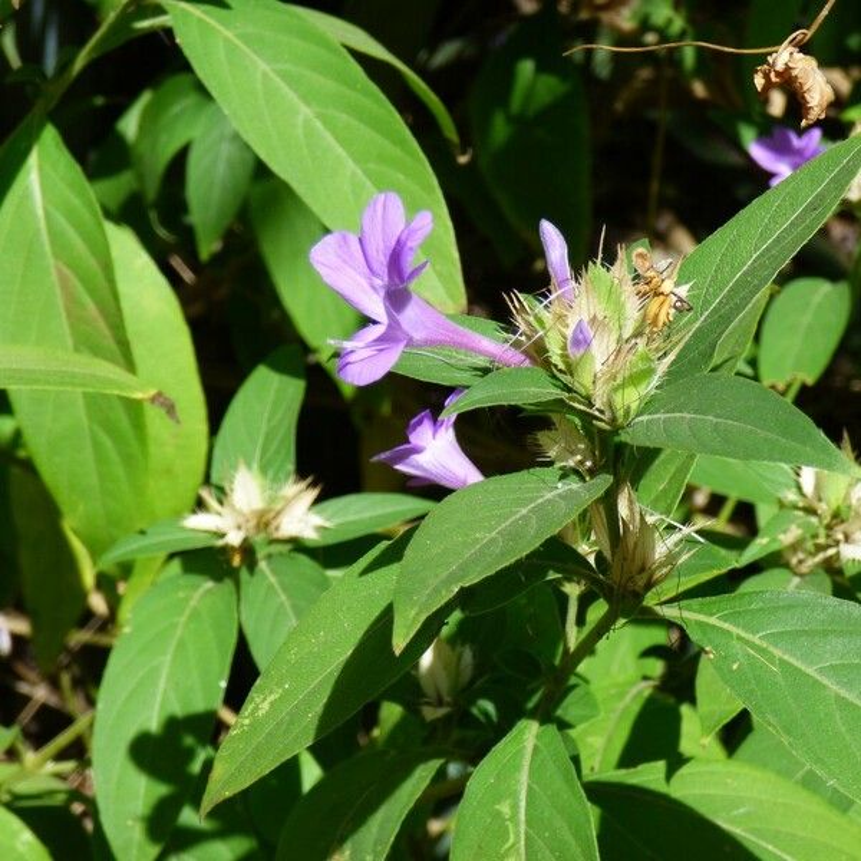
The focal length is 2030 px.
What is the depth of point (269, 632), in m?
0.50
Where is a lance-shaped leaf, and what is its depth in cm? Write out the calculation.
Position in the image: (319, 675)
Endpoints: (204, 812), (402, 540)
Size in pixels = sqrt((402 - 204)^2 + (812 - 540)^2) = 336 px
True size: about 6.8 cm
Distance from the camera = focal length * true size / size in pixels = 2030 * 6.8 / 336 = 41.1 cm
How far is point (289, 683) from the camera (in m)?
0.41
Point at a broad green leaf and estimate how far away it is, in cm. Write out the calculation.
Position in the image: (162, 705)
Endpoints: (119, 857), (203, 553)
Size in pixels = sqrt((203 - 119)^2 + (857 - 553)^2) = 315 px
True size: about 7.8 cm
Distance from the camera = focal length * true size / size in pixels = 2030 * 7.8 / 315 = 50.3 cm
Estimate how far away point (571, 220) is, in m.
0.66
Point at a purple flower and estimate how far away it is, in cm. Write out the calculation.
Position in the image: (391, 294)
Endpoints: (345, 231), (500, 363)
Size in pixels = sqrt((500 - 345)^2 + (363 - 231)^2) = 204 px
True size: about 4.0 cm
Distance from the camera = focal length * true size / size in pixels = 2030 * 4.0 / 204 = 39.8 cm
